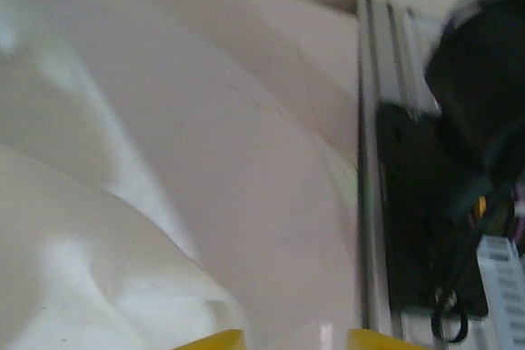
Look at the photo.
Operator: Viewed in portrait after a clockwise quarter-turn, does the aluminium rail near <367, 179> lie toward the top or bottom?
Robot: bottom
Operator: Suppose the picture is rotated 270 degrees clockwise. Is the aluminium rail near <367, 179> then in the bottom or top half?
Robot: top
Operator: Plotting raw top-origin pixel (x, y) centers on a standard y-up chart, which point sits nearer the chart's top, the black arm mount near <426, 234> or the aluminium rail near <367, 179>?
Robot: the black arm mount
